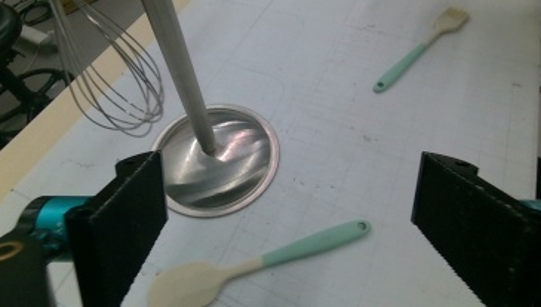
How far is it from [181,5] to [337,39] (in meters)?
0.268

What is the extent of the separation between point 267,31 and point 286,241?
0.312m

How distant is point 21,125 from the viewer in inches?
46.59

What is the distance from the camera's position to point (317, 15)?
1.591 feet

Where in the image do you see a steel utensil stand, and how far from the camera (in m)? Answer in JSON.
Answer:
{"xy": [218, 159], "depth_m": 0.348}

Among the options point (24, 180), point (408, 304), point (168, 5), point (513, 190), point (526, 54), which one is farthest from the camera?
point (526, 54)

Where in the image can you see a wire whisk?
(114,86)

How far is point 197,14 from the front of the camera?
1.668ft

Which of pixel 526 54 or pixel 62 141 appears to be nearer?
pixel 62 141

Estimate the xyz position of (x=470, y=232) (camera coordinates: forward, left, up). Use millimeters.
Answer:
(80, -49, -19)

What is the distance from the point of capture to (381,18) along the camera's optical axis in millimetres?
472

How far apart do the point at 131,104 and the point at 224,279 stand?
10.12 inches

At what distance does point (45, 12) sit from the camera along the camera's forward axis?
5.426 feet

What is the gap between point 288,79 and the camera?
1.368 feet

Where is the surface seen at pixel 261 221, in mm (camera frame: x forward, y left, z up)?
(315, 9, -67)

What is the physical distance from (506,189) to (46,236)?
0.375 m

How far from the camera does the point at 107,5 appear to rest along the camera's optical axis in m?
1.659

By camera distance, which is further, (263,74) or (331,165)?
(263,74)

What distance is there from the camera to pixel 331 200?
32.3 centimetres
